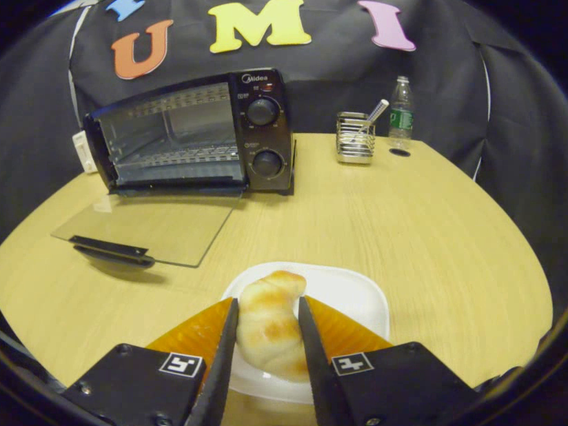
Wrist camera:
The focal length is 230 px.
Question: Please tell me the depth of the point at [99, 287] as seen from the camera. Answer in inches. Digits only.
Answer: 7

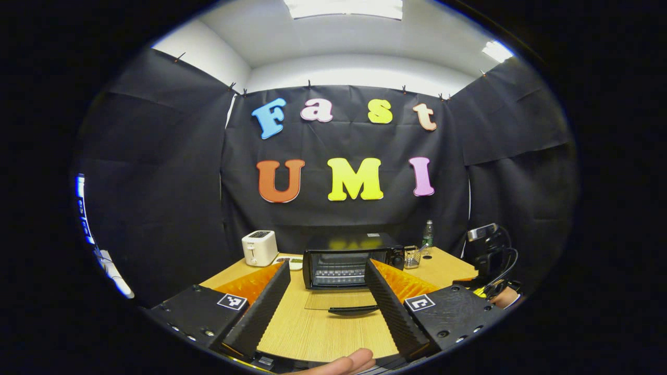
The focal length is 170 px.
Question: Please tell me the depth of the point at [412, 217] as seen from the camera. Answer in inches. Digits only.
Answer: 37

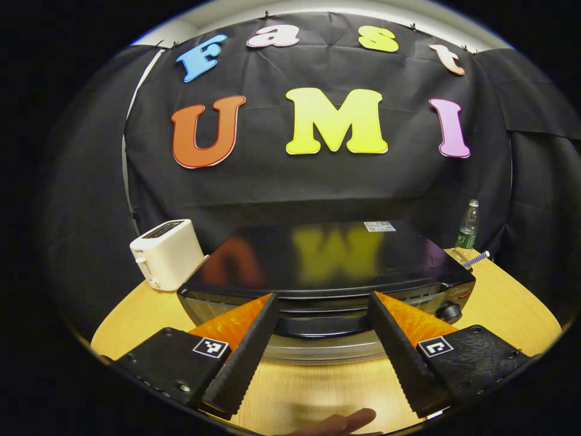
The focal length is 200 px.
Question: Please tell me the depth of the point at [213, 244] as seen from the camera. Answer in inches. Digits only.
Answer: 26

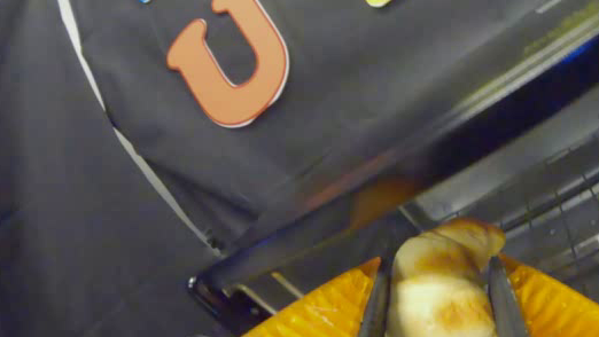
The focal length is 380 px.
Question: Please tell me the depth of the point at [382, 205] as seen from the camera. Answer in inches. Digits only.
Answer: 4

